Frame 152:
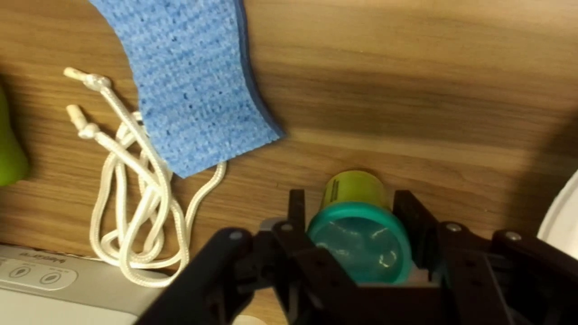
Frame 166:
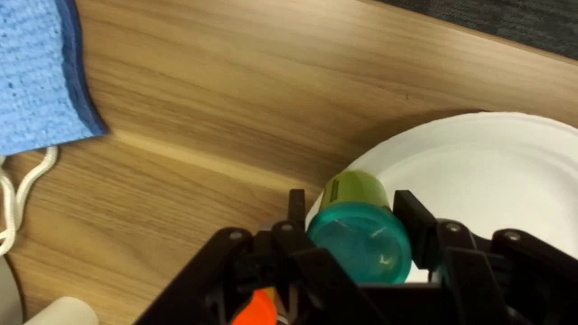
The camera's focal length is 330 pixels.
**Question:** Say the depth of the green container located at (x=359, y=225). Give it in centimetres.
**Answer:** around 14.9 centimetres

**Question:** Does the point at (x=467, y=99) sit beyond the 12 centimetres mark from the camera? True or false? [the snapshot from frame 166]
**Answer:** true

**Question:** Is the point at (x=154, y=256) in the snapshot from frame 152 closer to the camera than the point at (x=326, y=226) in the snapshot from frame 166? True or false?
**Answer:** false

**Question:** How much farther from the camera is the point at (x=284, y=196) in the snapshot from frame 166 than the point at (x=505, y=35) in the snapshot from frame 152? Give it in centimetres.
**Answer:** 6.9 centimetres

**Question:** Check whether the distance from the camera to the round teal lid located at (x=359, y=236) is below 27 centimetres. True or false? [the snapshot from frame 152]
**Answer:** true

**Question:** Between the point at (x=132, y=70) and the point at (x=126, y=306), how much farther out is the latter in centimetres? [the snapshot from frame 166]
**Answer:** around 6.8 centimetres

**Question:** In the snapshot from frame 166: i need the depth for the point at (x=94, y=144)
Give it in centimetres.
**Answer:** around 23.6 centimetres

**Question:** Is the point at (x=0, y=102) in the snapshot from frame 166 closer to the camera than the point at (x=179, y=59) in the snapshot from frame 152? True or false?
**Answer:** false

